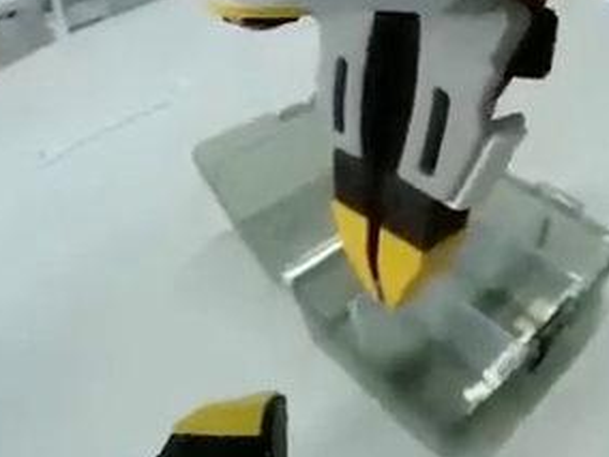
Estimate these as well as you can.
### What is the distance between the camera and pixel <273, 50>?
approximately 0.608 meters

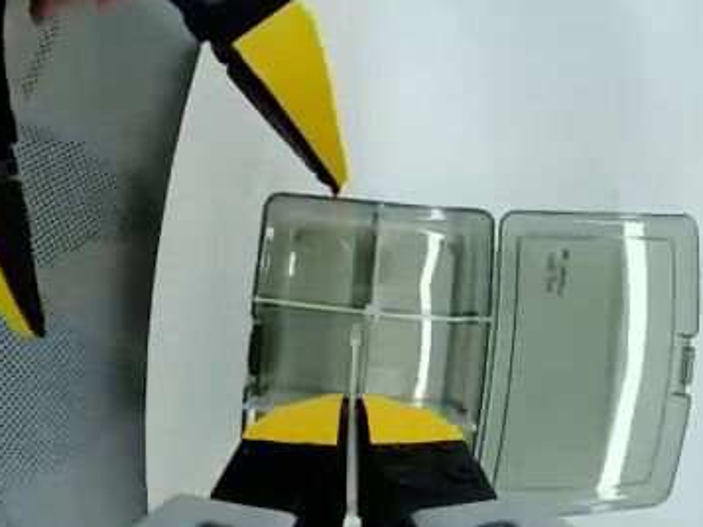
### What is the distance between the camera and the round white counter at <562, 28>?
approximately 0.261 meters

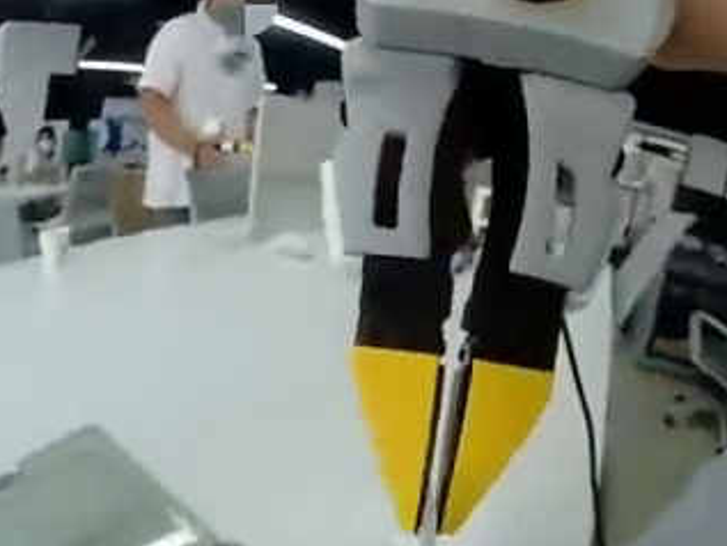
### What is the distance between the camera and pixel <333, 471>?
approximately 0.364 meters

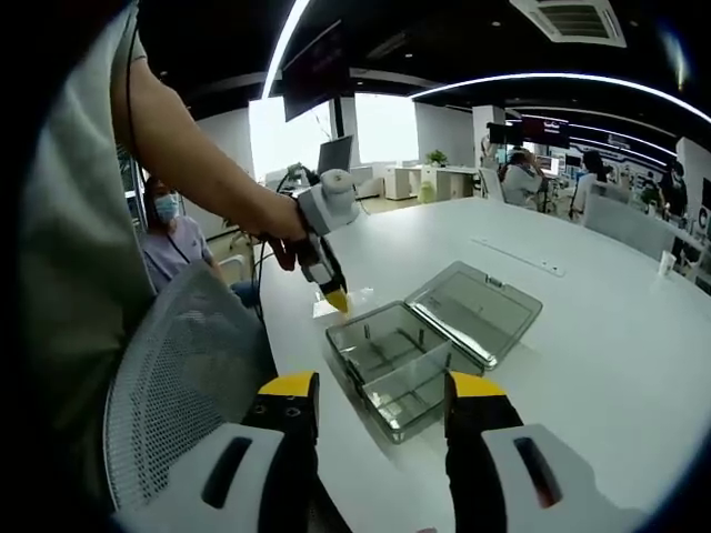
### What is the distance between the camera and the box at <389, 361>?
approximately 0.289 meters

